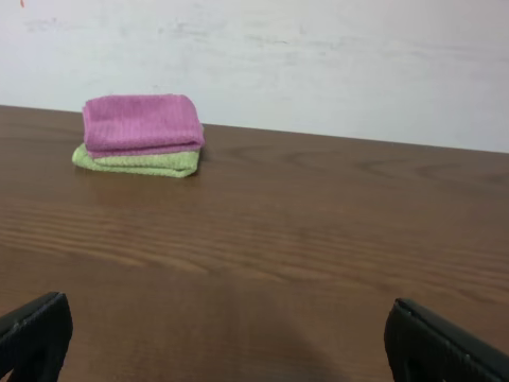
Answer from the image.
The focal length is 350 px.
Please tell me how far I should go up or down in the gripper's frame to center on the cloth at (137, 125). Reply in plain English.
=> For the arm to point straight at the cloth at (137, 125), its up/down shift in the tool frame is 54 millimeters down.
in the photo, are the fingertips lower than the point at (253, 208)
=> Yes.
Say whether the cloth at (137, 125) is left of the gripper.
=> yes
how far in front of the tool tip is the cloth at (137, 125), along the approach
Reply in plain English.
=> In the gripper's forward direction, the gap from the tips to the cloth at (137, 125) measures 388 millimeters.
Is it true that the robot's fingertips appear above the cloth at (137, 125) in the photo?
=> No.
